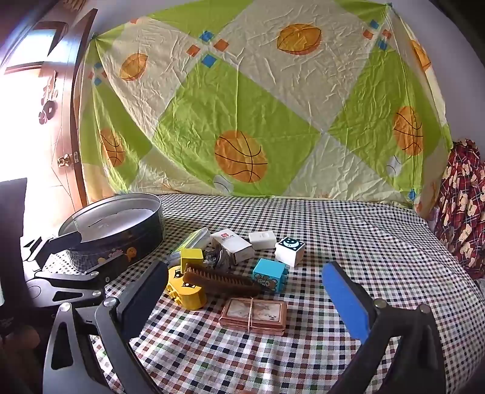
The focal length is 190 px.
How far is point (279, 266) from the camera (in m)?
0.241
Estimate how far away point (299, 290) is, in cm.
23.4
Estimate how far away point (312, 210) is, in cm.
48.4
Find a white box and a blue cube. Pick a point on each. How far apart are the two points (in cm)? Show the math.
White box: pixel (238, 246), depth ≈ 29.7 cm
Blue cube: pixel (270, 274), depth ≈ 22.8 cm
Difference across the image ≈ 4.9 cm
Depth difference = 29.7 − 22.8 = 6.9 cm
Distance = √(difference across the image² + depth difference²) = √(4.9² + 6.9²) = 8.5 cm
